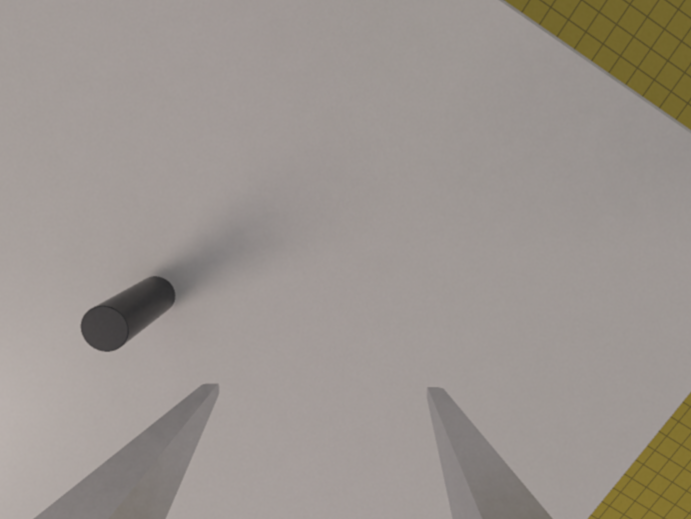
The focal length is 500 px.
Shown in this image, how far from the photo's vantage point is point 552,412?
0.263 meters

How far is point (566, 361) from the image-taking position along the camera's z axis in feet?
0.844

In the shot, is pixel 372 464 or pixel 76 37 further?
pixel 372 464

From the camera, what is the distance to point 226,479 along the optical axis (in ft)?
0.892

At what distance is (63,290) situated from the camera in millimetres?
253

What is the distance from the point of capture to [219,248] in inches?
9.78

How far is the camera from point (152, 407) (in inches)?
10.42

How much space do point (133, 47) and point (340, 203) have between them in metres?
0.120

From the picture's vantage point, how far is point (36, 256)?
0.820ft

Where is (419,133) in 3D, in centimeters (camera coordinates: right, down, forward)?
(3.6, -6.0, 23.7)

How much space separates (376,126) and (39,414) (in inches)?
9.20

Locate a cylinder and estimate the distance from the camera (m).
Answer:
(127, 313), 0.202 m

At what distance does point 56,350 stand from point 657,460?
1.188 metres

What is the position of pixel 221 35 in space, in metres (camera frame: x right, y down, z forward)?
(-0.058, -0.104, 0.230)

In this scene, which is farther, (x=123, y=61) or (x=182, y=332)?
(x=182, y=332)

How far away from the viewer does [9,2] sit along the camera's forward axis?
0.228 meters

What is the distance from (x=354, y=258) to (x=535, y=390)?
119mm
